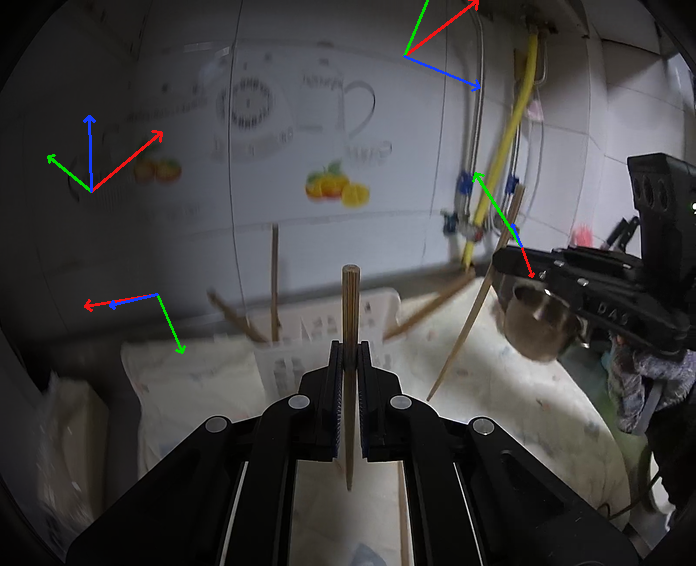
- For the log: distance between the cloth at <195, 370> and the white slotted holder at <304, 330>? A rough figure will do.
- The distance is about 178 millimeters.
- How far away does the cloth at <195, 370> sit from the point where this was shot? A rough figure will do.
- Maybe 327 millimeters.
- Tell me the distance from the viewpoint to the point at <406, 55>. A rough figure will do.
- Depth: 292 millimeters.
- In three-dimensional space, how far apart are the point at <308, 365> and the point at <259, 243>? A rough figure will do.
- Somewhere around 175 millimeters.
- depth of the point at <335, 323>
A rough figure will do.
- The point at <335, 323> sits about 356 millimeters away.
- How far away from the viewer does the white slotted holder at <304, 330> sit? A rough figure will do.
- It's roughly 339 millimeters from the lens.
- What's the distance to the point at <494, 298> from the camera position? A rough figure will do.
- Somewhere near 595 millimeters.
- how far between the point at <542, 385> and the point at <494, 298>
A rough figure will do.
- Just about 267 millimeters.
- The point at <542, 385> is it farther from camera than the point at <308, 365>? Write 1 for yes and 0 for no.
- 1
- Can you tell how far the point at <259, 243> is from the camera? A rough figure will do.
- 348 millimeters or so.
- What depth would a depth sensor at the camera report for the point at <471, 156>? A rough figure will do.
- It's 392 millimeters away.
